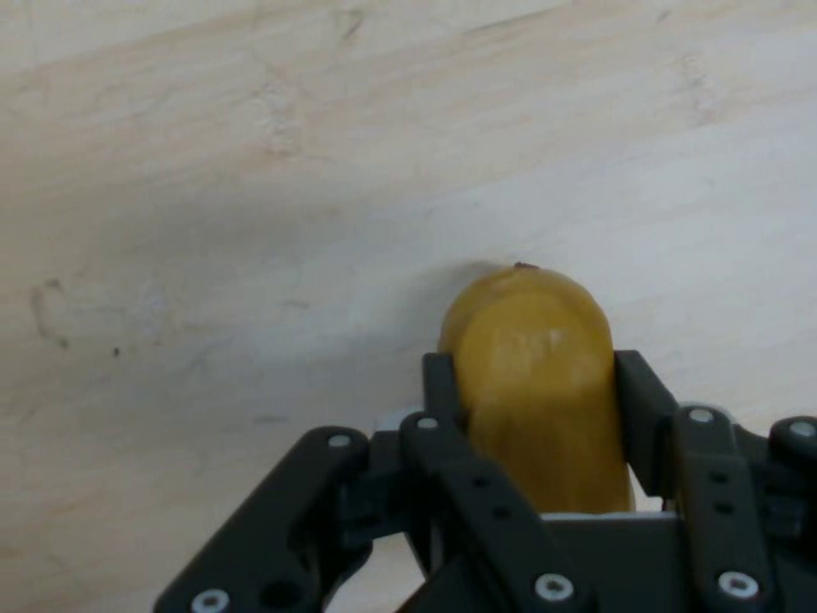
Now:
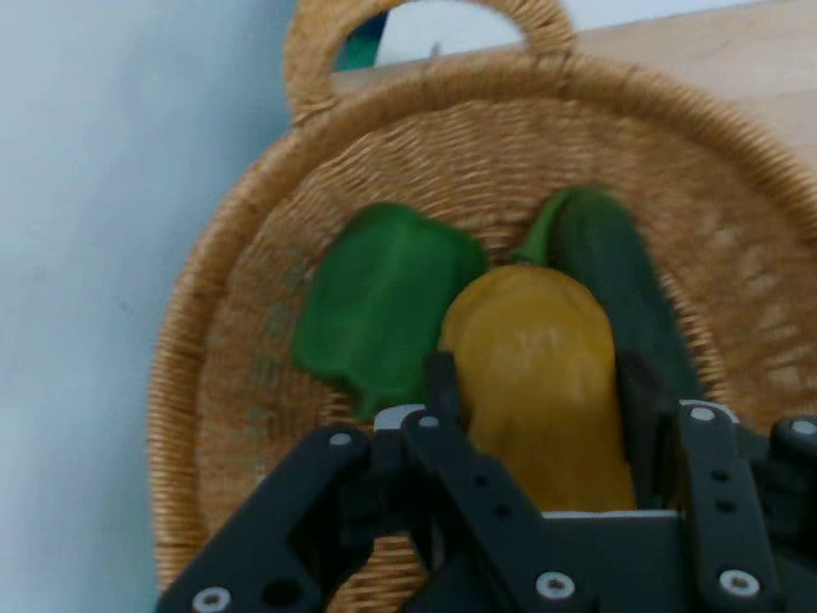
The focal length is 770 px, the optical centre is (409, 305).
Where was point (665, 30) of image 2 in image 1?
out of view
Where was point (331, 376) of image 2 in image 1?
out of view
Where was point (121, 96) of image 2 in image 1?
out of view
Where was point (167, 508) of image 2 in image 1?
out of view
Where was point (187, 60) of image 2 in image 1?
out of view
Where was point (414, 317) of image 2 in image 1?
out of view
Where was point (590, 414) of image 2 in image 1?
moved
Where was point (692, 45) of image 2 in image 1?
out of view
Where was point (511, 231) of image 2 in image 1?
out of view
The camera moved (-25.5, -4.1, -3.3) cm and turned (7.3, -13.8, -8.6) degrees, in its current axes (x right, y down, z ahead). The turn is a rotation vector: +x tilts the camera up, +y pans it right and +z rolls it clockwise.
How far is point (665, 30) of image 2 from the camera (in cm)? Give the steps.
Match in image 1: out of view, so can't triangulate
Estimated depth ≈ 35.3 cm
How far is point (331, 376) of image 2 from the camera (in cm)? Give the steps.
Match in image 1: out of view, so can't triangulate
Estimated depth ≈ 29.5 cm
